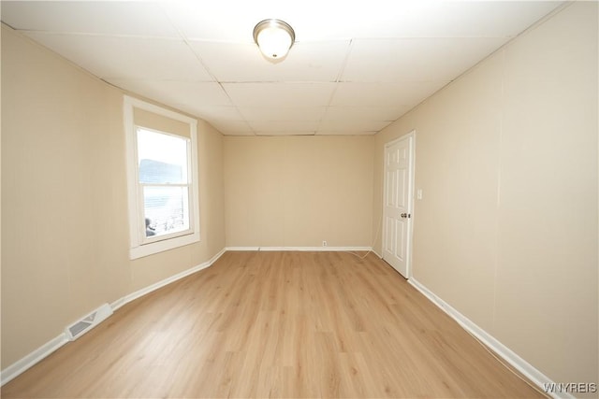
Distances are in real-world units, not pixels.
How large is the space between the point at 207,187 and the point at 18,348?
2.54 metres

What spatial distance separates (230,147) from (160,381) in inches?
152

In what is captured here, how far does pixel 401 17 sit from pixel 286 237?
12.8ft

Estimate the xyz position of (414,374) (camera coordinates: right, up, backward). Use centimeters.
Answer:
(82, -125, -149)

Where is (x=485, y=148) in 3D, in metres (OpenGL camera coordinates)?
(1.60, 0.44, -1.80)

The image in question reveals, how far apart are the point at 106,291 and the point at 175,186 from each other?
57.3 inches

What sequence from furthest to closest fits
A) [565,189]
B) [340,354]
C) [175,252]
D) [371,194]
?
[371,194] > [175,252] > [340,354] > [565,189]

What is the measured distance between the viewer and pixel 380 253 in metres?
4.05

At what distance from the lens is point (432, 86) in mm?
2287

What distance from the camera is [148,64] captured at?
189cm

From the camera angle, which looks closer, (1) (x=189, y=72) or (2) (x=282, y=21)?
(2) (x=282, y=21)

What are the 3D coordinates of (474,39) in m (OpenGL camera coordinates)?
(1.30, 1.19, -1.56)

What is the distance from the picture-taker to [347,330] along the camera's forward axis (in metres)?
1.95

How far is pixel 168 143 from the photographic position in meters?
2.98

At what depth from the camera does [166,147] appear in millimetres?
2949

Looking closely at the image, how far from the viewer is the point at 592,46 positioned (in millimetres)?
1154

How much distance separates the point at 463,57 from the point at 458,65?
133 mm

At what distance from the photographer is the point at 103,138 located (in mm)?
2174

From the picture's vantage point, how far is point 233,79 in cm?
214

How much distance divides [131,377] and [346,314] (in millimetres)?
1824

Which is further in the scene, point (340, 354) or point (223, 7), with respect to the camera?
point (340, 354)

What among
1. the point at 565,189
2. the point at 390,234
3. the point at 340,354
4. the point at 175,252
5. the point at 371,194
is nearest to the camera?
the point at 565,189

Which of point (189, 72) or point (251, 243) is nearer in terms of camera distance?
point (189, 72)
